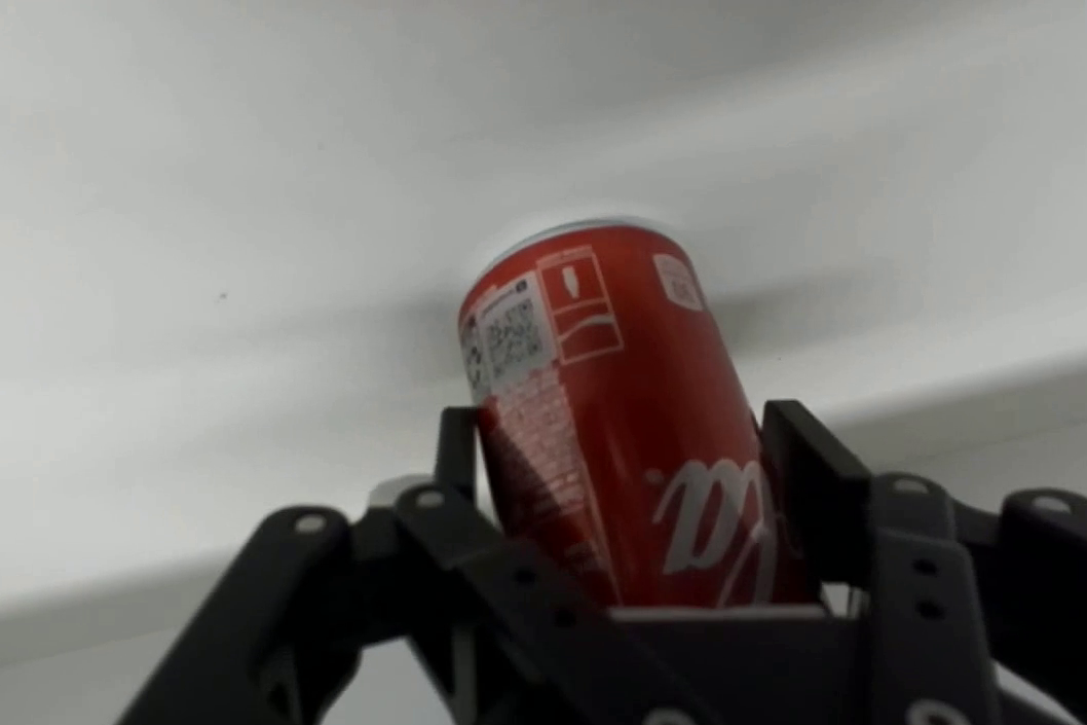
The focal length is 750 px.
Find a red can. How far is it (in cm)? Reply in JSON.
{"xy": [609, 381], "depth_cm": 14.4}
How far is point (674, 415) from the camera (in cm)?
14.1
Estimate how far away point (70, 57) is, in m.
0.109
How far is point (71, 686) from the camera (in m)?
0.361
